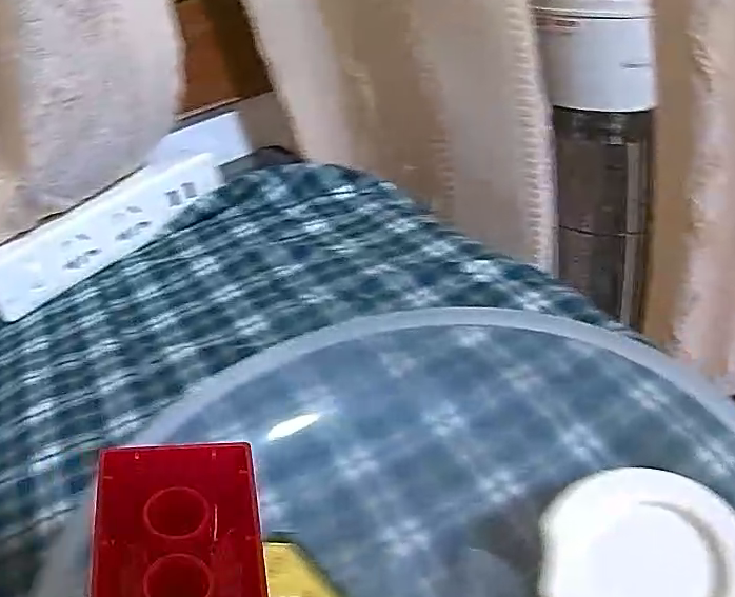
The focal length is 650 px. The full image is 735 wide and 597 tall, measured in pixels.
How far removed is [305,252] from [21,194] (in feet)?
0.583

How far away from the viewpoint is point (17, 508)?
0.227 m

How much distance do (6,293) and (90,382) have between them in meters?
0.126

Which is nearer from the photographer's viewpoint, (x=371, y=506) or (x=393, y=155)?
(x=371, y=506)

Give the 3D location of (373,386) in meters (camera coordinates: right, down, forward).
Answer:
(0.002, 0.034, 0.255)

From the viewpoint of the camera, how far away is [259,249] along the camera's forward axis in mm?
390

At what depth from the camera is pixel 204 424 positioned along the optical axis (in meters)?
0.217

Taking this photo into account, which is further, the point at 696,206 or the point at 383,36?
the point at 696,206

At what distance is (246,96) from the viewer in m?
0.548

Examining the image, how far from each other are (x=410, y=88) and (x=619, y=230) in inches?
9.69

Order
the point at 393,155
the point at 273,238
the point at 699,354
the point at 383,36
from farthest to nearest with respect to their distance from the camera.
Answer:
the point at 699,354 > the point at 393,155 > the point at 383,36 > the point at 273,238

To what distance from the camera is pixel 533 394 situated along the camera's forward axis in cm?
24.6

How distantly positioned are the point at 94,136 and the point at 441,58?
26.0cm

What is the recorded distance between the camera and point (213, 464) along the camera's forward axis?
12.2 centimetres

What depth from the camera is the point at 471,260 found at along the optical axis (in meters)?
0.341

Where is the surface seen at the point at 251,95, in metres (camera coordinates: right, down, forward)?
(-0.092, -0.181, 0.549)

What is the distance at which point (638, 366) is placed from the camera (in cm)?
21.2

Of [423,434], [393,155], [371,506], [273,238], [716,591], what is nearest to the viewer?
[716,591]

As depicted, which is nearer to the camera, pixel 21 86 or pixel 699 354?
pixel 21 86

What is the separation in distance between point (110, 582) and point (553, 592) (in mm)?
109

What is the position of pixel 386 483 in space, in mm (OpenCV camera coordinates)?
(8, 63, 220)

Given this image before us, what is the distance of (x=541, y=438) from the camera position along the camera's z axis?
22.8 centimetres

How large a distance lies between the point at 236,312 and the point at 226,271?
50mm
